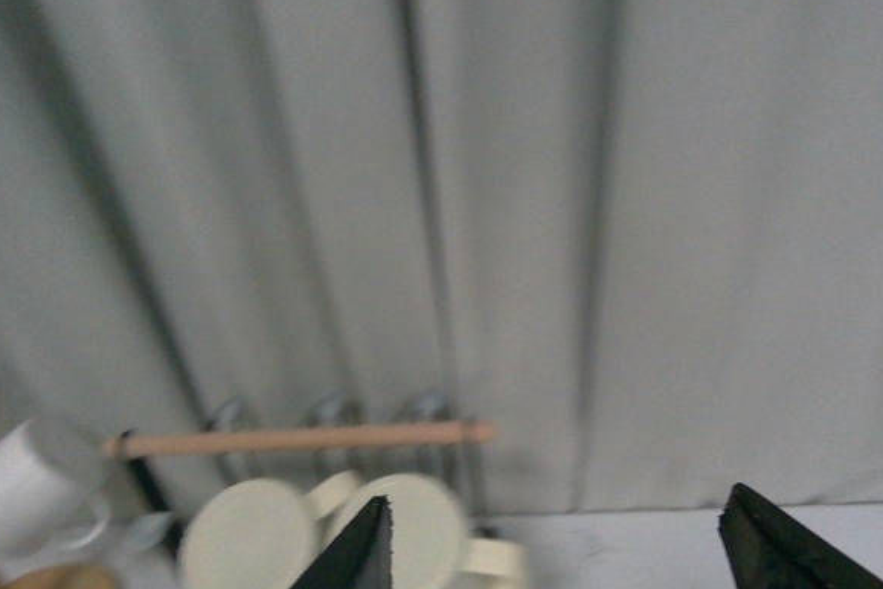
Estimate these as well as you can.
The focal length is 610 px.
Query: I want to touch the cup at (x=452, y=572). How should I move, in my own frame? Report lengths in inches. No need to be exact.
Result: 1 in to the left; 6 in down; 5 in forward
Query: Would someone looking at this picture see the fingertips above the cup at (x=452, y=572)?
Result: yes
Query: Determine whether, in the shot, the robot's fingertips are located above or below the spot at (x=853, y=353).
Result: below
